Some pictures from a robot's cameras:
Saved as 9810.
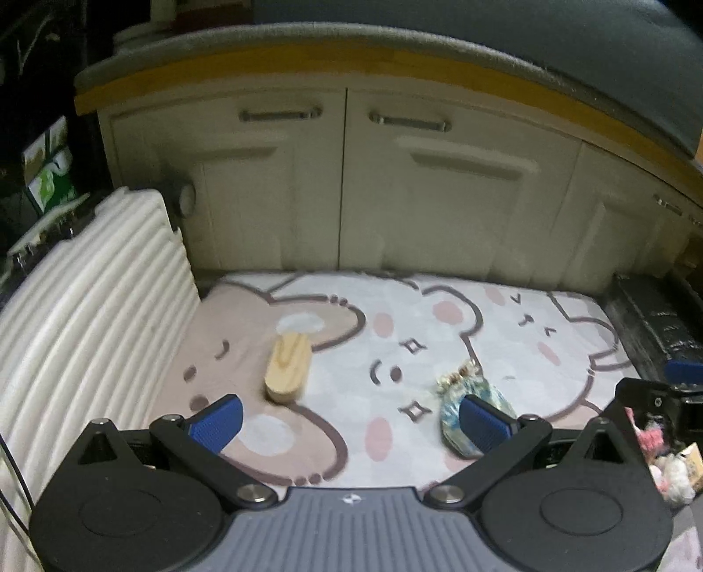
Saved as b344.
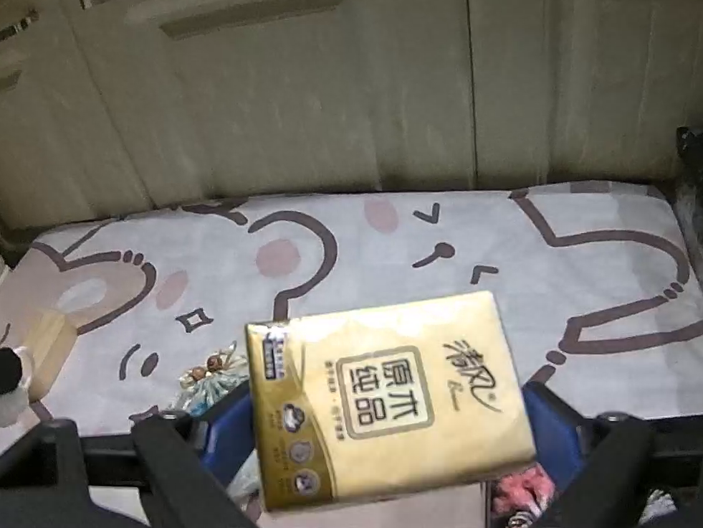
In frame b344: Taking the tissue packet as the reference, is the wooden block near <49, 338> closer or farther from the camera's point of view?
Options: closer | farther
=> farther
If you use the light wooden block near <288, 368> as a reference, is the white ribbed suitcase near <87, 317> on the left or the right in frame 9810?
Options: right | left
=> left
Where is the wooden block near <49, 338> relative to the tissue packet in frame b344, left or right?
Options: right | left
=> left
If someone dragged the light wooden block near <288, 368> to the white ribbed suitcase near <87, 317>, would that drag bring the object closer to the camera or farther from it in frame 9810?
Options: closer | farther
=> closer
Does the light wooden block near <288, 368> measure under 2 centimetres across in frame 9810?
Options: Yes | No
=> No
